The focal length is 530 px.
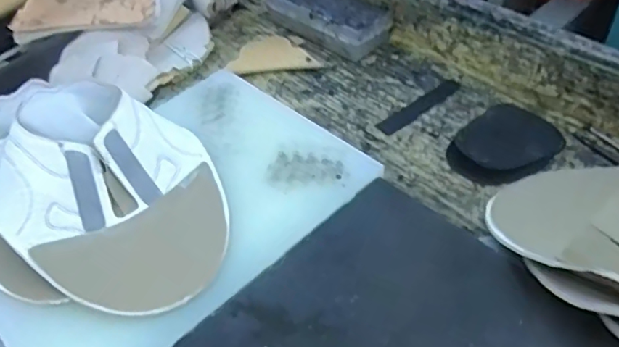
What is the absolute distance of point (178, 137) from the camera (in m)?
0.52

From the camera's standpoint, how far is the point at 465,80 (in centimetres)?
63.6

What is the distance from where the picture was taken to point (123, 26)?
26.82 inches

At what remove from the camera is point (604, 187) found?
47.4cm

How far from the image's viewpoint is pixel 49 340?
1.355 ft

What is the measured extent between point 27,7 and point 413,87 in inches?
20.94

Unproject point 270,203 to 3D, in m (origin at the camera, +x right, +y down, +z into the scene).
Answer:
(-0.037, 0.028, 0.493)

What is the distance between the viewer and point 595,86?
0.54 m

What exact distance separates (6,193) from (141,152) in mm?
122

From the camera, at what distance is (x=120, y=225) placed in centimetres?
47.0

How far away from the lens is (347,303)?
41.0 cm

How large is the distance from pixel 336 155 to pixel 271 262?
14.0 centimetres

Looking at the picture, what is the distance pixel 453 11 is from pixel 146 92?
0.38 m

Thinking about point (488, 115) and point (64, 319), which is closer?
point (64, 319)

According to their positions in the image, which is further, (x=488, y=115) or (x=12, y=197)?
(x=488, y=115)

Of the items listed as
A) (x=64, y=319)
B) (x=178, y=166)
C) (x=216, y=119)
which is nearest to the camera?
(x=64, y=319)

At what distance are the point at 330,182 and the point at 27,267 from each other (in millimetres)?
276

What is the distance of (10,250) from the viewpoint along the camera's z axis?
446mm

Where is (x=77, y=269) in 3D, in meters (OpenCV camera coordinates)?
(-0.202, 0.084, 0.452)

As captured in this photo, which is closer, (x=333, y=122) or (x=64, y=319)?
(x=64, y=319)

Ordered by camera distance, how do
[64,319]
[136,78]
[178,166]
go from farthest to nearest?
[136,78]
[178,166]
[64,319]

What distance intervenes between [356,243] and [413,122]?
20.5cm

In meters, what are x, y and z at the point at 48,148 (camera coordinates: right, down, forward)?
(-0.237, -0.023, 0.473)
